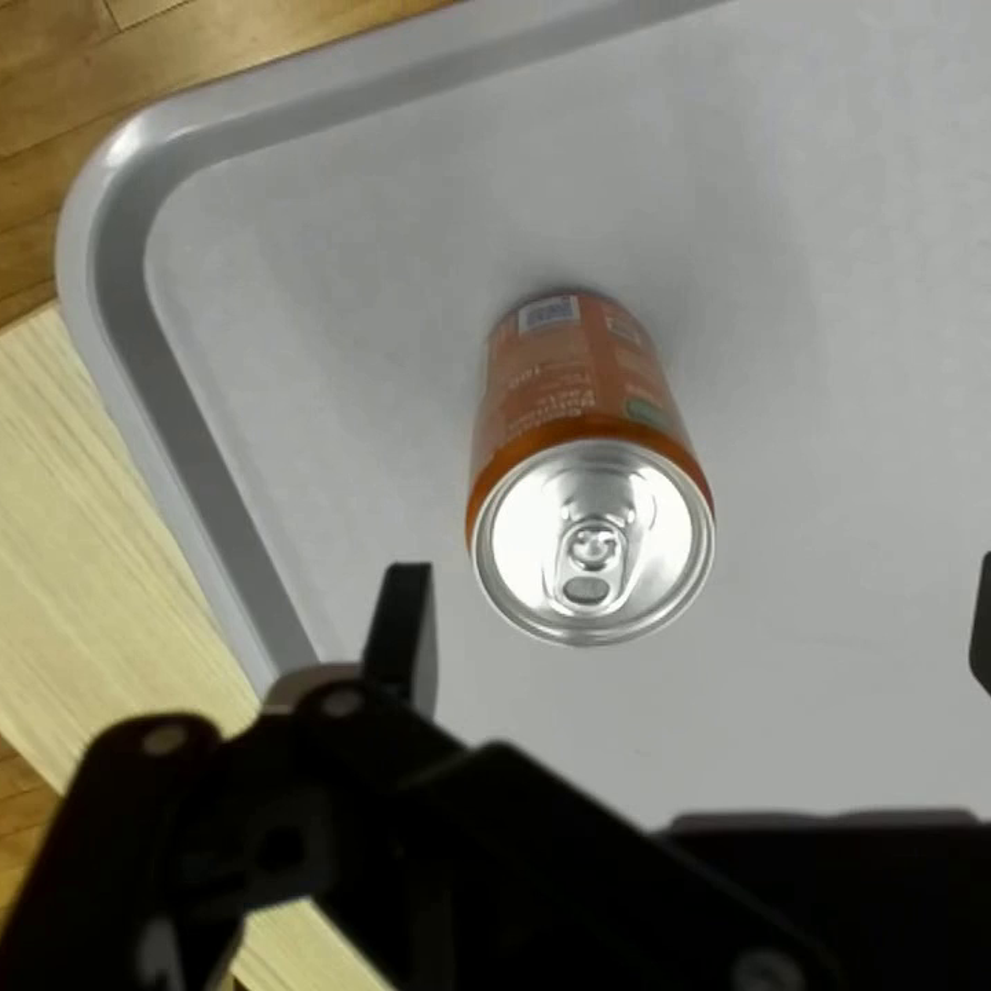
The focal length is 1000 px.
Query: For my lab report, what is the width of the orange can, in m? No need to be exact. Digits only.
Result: 0.05
